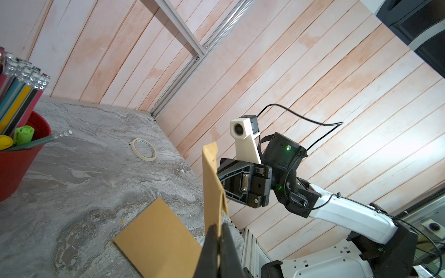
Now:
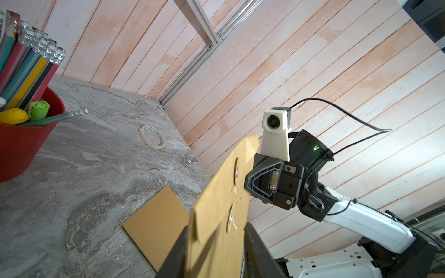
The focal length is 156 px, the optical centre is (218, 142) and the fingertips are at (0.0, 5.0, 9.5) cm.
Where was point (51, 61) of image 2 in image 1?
[35, 88]
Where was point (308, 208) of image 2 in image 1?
[291, 205]
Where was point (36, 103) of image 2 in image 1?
[21, 129]
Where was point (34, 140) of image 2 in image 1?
[20, 163]
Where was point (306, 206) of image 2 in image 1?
[290, 204]
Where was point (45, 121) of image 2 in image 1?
[30, 145]
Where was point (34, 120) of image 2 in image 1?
[19, 144]
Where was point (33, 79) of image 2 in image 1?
[18, 106]
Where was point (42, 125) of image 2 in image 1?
[28, 148]
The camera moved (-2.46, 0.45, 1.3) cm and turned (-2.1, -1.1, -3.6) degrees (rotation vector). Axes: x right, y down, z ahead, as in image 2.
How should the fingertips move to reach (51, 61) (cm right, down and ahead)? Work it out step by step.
Match in image 1: (35, 88)
Lens distortion: small, but non-square pixels can throw off triangulation
Estimated depth ≈ 19.1 cm
Right of the camera ≈ -20.6 cm
Down from the camera ≈ -9.3 cm
Offset = (right, down, depth) - fingertips = (-20.6, -9.3, 19.1) - (0.0, 5.0, 9.5) = (-20.6, -14.3, 9.6) cm
Between the fingers? no
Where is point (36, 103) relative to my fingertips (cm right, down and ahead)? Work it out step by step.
Match in image 1: (21, 129)
Lens distortion: small
Corrected for the turn = (21, 129) rotated by (2.1, 1.1, 3.6) degrees = (29, 112)
Parallax in y = 112 - 103 = 9 px, too small to triangulate
Estimated depth ≈ 17.6 cm
Right of the camera ≈ -20.6 cm
Down from the camera ≈ -4.1 cm
Offset = (right, down, depth) - fingertips = (-20.6, -4.1, 17.6) - (0.0, 5.0, 9.5) = (-20.6, -9.1, 8.1) cm
Between the fingers? no
